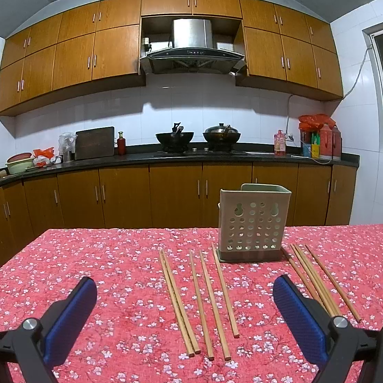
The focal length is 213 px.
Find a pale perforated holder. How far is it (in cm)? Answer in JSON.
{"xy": [253, 226], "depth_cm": 38.4}
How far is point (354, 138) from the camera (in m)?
1.51
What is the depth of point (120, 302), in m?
0.30
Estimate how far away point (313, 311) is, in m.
0.07
